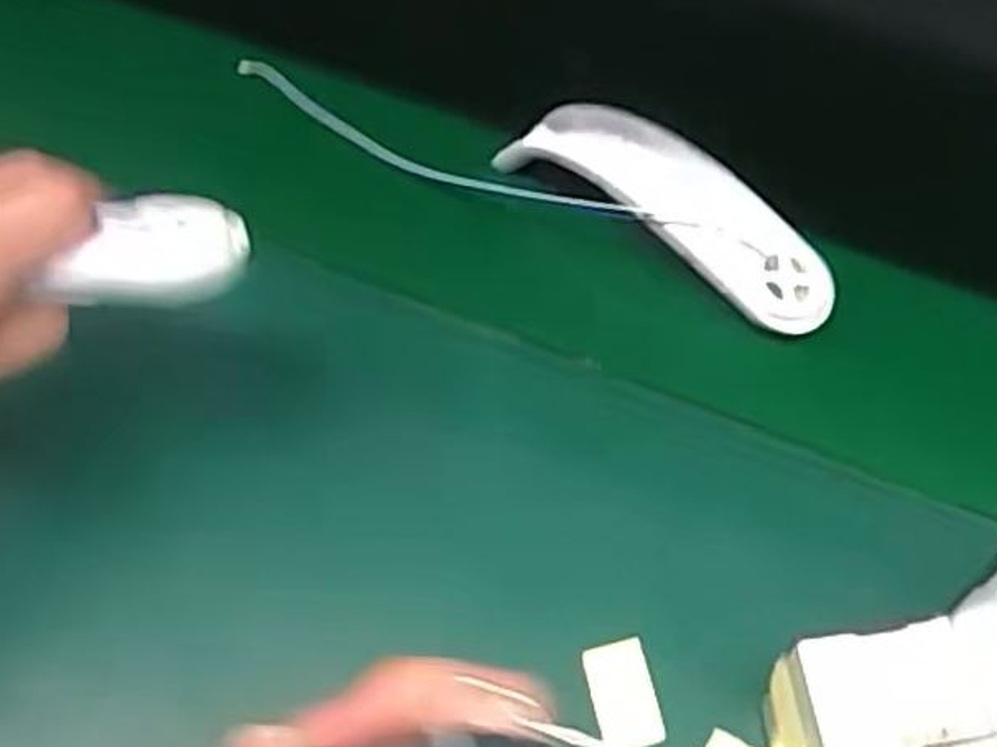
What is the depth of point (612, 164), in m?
0.558
